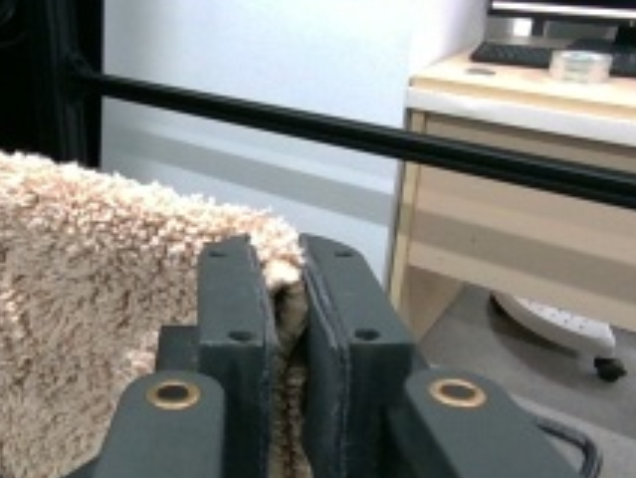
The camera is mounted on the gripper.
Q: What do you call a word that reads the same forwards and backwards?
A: A word that reads the same both ways is called a palindrome.
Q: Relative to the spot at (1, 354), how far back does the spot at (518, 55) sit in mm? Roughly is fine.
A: 1282
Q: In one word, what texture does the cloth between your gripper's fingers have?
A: Fluffy
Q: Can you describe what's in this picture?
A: A dark gripper is holding the edge of a fluffy beige cloth near a black bar, with a light wooden desk holding a keyboard and monitor in the background.
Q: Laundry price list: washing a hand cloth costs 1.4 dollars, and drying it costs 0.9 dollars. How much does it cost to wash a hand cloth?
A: Washing a hand cloth costs 1.4 dollars.
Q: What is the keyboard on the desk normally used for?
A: Typing on a computer
